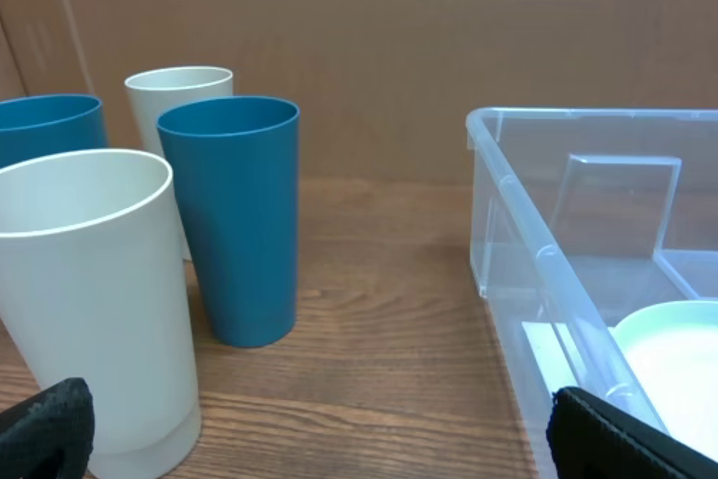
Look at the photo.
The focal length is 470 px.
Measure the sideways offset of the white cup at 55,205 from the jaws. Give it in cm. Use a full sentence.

In the left-right direction, the white cup at 55,205 is displaced from the claw by 13.9 cm left.

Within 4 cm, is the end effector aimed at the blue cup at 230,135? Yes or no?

No.

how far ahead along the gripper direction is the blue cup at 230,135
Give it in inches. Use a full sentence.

The along-axis distance from the fingertips to the blue cup at 230,135 works out to 7.2 in.

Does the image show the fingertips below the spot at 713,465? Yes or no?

No.

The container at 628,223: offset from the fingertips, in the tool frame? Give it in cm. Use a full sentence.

In the end effector's own frame, reaching the container at 628,223 takes a move of 27.3 cm right, 9.9 cm down and 31.2 cm forward.

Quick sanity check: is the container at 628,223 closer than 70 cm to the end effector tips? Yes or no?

Yes.

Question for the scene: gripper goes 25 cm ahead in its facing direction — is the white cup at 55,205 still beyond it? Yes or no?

No.

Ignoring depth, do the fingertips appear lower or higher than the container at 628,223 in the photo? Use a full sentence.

The fingertips are lower in the photo.

